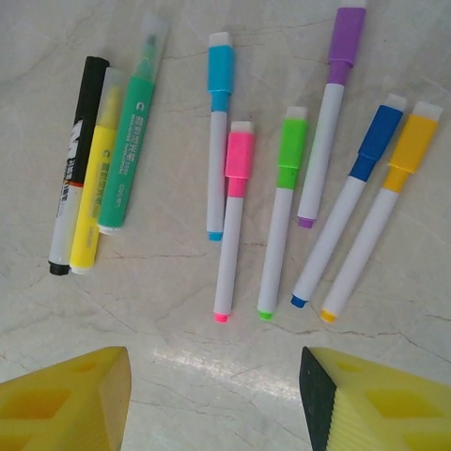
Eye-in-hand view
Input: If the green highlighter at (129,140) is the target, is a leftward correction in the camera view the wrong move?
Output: no
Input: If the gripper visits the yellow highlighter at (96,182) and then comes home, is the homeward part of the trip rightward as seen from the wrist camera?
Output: yes
